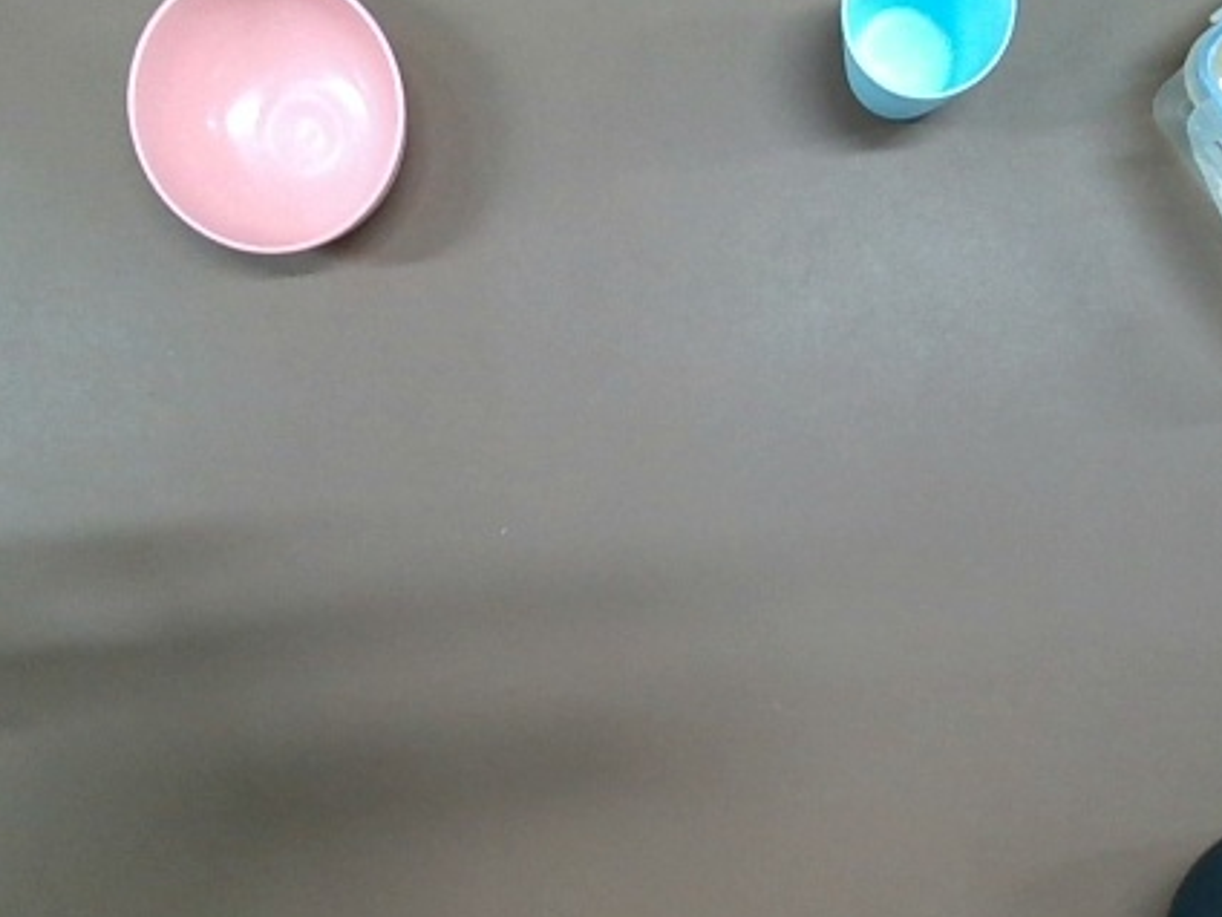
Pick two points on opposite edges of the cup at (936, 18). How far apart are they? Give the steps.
Actual span ≈ 8.0 cm
Opposite edges: (843, 18), (1013, 18)
Span in the image = 1013 − 843 = 170 px
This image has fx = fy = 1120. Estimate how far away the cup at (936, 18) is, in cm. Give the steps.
Depth = focal length × actual span ÷ span in the image = 1120 × 8.0 ÷ 170 = 52.7 cm
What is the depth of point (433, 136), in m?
0.575
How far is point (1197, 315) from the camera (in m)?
0.577
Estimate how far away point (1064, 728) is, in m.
0.615
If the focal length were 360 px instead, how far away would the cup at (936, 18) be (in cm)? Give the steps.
Depth = focal length × actual span ÷ span in the image = 360 × 8.0 ÷ 170 = 16.9 cm
